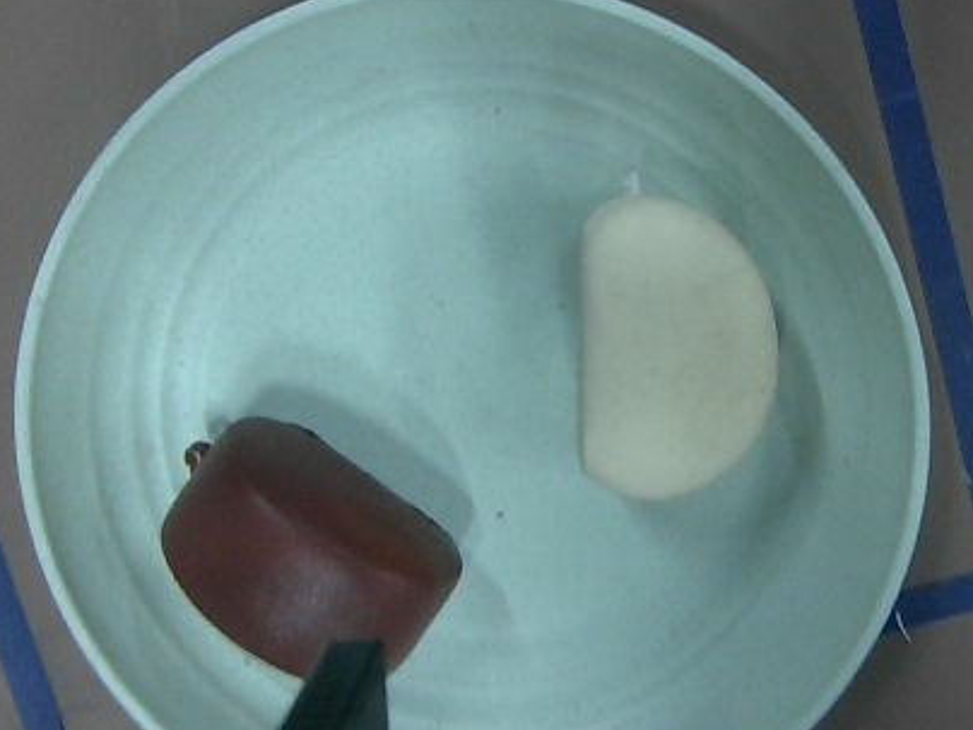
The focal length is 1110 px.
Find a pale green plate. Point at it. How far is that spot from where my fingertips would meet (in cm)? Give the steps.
Where the fingertips would meet: at (718, 661), depth ~ 16.0 cm
Pale green plate: at (323, 234), depth ~ 26.1 cm
Forward = object depth - fingertip depth = 26.1 - 16.0 = 10.1 cm
Right of the fingertips ~ -8.5 cm
Down from the fingertips ~ -6.3 cm
Distance = sqrt(forward**2 + right**2 + down**2) = sqrt(10.1**2 + (-8.5)**2 + (-6.3)**2) = 14.6 cm
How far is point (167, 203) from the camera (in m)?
0.249
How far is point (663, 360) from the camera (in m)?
0.232
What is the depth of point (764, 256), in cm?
25.9
